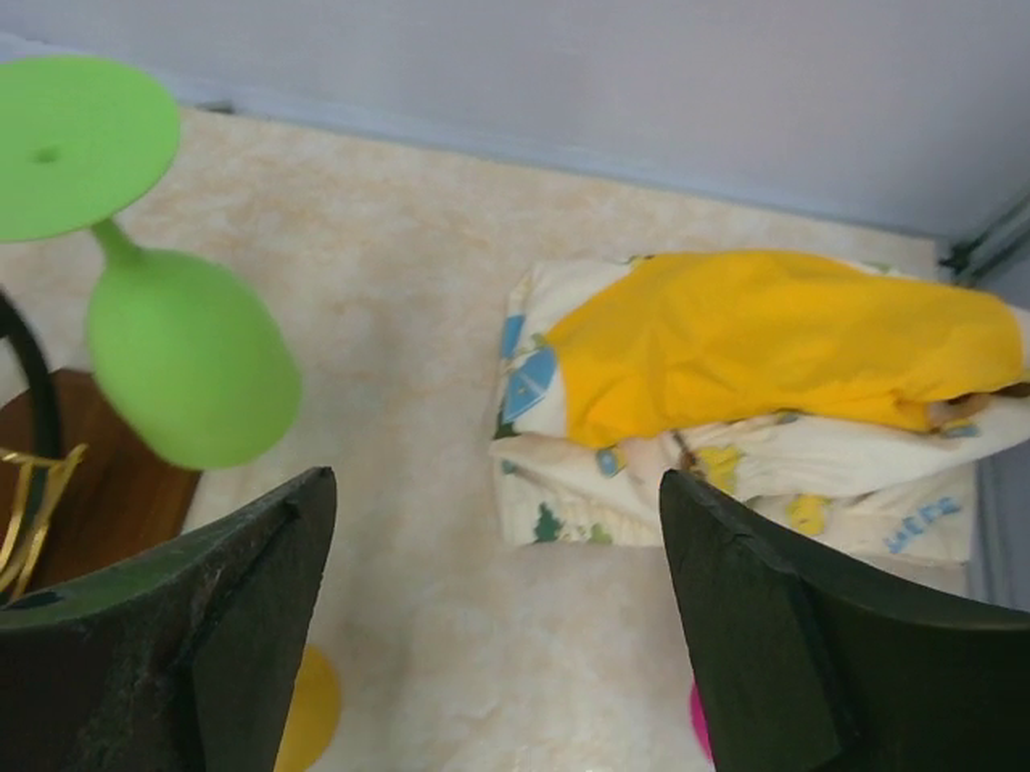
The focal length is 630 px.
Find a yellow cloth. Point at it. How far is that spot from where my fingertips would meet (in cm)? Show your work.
Where the fingertips would meet: pixel (499, 476), depth ≈ 14.9 cm
Yellow cloth: pixel (731, 336), depth ≈ 39.8 cm
Forward = object depth - fingertip depth = 39.8 - 14.9 = 24.9 cm
Right of the fingertips ≈ 14.1 cm
Down from the fingertips ≈ -5.4 cm
Total distance = √(forward² + right² + down²) = √(24.9² + 14.1² + (-5.4)²) = 29.1 cm
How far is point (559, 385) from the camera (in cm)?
35.2
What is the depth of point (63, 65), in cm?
19.3
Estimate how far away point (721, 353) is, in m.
0.39
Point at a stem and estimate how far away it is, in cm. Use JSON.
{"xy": [119, 248], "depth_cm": 22.2}
